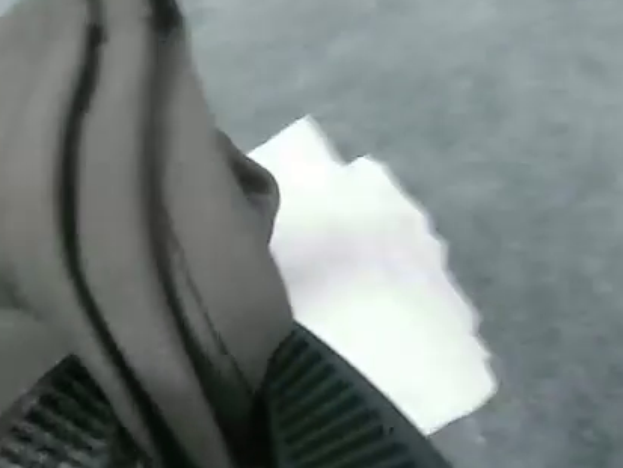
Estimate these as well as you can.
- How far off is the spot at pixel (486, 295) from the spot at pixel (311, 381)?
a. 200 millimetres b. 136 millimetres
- a
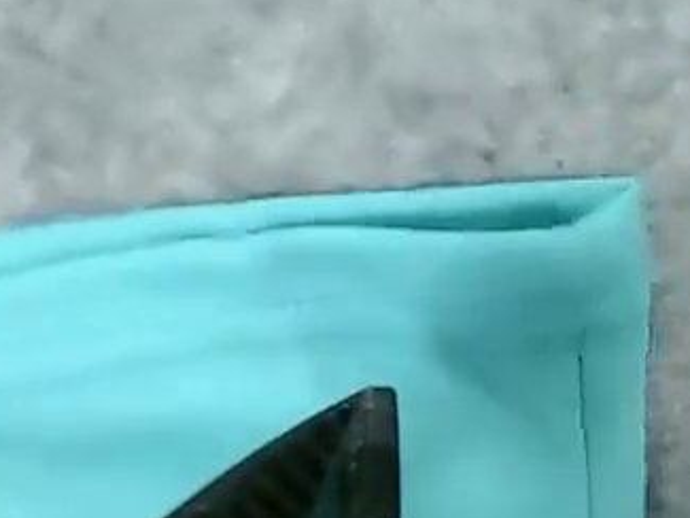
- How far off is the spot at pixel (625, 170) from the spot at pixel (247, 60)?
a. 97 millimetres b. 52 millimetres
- b
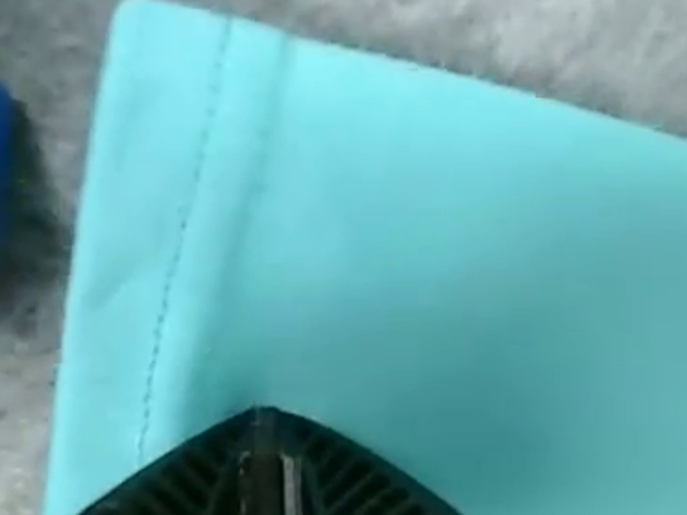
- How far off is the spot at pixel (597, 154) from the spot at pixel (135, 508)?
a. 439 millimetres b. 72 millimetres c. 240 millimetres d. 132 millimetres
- b
